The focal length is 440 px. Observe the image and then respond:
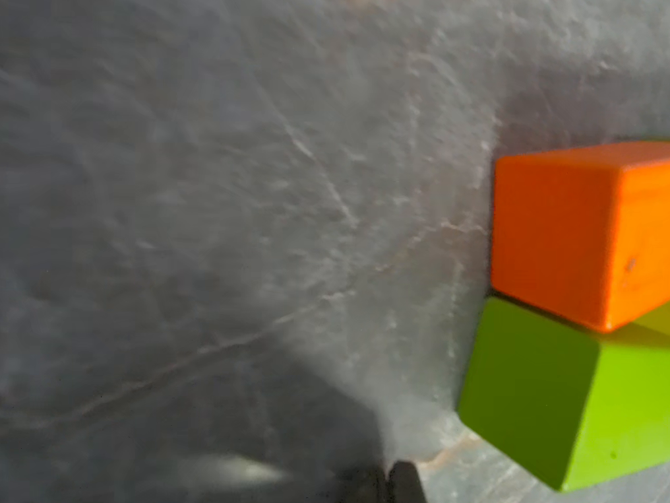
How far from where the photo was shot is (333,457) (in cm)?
9.2

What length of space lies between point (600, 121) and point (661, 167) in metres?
0.04

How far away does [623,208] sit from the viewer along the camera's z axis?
0.241 feet

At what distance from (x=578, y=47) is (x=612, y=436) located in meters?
0.09

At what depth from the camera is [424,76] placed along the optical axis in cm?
8.3

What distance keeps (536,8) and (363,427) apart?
9.3 centimetres

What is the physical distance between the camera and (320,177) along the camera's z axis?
77 millimetres

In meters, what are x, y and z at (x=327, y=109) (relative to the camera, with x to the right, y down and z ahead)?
(-0.001, -0.023, 0.075)

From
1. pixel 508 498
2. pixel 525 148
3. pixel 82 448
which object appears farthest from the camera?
pixel 508 498

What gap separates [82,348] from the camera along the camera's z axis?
0.214ft

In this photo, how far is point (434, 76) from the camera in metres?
0.08

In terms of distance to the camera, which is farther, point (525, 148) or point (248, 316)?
point (525, 148)

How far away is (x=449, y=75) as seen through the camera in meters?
0.09

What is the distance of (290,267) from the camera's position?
7.8 cm

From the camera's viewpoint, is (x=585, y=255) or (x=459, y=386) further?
(x=459, y=386)

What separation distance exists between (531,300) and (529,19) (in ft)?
0.19

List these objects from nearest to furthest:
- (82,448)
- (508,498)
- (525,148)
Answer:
(82,448) → (525,148) → (508,498)

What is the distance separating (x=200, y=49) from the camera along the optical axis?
64 mm

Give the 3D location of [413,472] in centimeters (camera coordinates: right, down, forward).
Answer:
(1.6, 4.1, 8.9)

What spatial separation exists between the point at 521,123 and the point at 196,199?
0.241 feet

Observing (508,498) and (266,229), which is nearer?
(266,229)

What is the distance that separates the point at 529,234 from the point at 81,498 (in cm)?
8.8

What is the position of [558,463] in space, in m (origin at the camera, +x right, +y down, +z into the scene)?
(0.045, 0.040, 0.087)
